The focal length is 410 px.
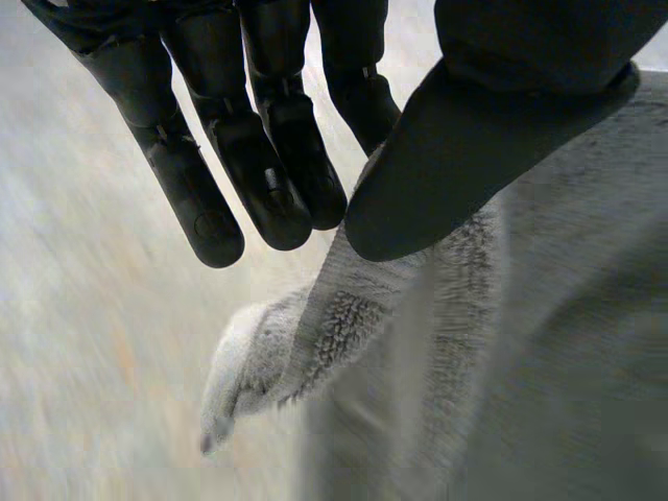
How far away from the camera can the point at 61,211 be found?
669 mm

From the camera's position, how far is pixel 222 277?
2.065ft

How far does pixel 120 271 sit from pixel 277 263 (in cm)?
24.0

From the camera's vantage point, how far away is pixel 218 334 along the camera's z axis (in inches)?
23.27

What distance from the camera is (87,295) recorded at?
0.608 m

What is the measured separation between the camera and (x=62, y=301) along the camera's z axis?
1.981 ft

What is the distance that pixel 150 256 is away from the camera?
2.099 feet

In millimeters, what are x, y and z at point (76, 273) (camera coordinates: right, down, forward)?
(-396, 31, 623)

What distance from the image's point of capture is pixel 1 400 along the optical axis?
0.542 meters

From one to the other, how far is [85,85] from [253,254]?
0.500 meters

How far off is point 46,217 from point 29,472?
1.240ft

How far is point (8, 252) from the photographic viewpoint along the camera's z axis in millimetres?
635

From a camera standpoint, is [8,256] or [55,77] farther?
[55,77]

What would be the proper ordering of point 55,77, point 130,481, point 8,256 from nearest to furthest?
point 130,481 → point 8,256 → point 55,77

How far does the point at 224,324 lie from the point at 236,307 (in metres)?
0.030

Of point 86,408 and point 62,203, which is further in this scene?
point 62,203

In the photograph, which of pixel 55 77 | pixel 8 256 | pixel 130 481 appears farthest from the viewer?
pixel 55 77

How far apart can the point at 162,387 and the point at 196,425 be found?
7.1cm

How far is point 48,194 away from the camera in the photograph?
682mm

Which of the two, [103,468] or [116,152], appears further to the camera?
[116,152]

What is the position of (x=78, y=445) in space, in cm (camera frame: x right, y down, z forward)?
(-33.0, 24.6, 52.2)

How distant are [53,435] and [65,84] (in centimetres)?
64.1

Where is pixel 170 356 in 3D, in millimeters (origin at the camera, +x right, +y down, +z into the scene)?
(-232, 145, 576)
